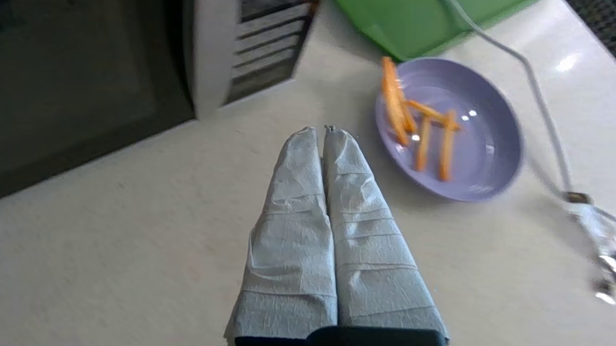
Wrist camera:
What's the distance from my viewpoint to pixel <179, 63>? 12 inches
Camera-to-pixel <395, 59> range? 20 inches
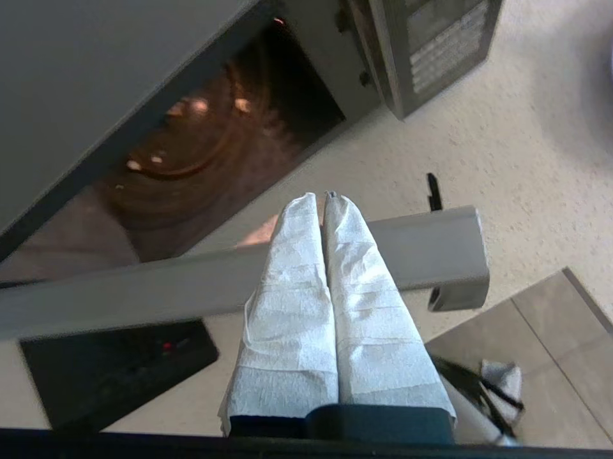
What's the distance from my viewpoint to the open door seen at <124, 293>? 9 inches
Camera-to-pixel <179, 399> range? 21 inches
